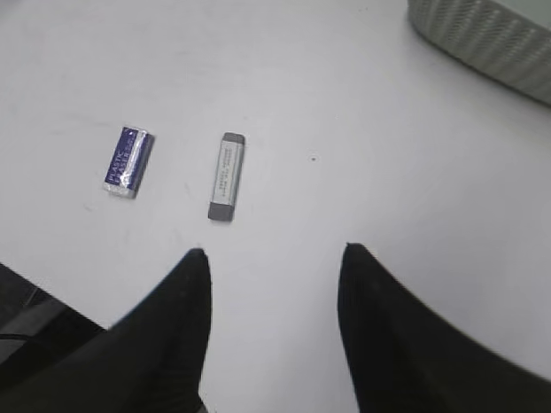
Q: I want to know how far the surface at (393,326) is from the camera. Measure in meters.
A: 0.081 m
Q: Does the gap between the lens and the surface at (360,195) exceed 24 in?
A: no
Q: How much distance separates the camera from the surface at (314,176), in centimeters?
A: 30.5 cm
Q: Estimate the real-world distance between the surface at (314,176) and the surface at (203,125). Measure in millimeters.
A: 88 mm
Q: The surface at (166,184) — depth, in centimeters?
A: 31.0 cm
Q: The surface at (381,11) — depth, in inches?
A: 12.4 in
